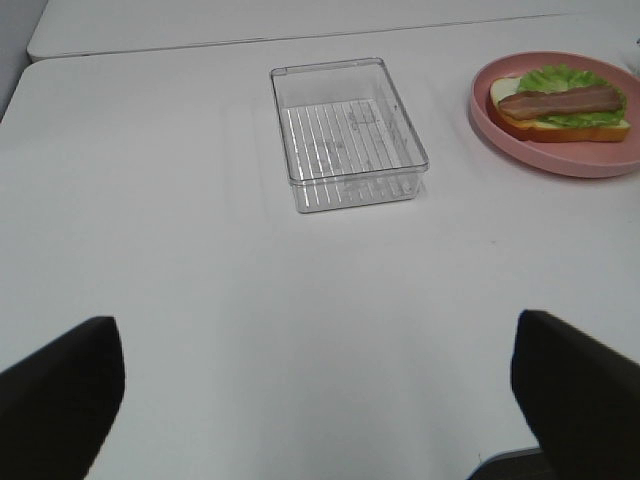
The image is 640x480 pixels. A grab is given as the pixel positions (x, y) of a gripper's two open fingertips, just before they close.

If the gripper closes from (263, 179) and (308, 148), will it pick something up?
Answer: Yes

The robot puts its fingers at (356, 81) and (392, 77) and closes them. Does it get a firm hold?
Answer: No

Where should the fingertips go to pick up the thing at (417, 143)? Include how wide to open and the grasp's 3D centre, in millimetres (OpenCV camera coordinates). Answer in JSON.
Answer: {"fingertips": [[375, 123], [413, 118]], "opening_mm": 44, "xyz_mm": [85, -107, 546]}

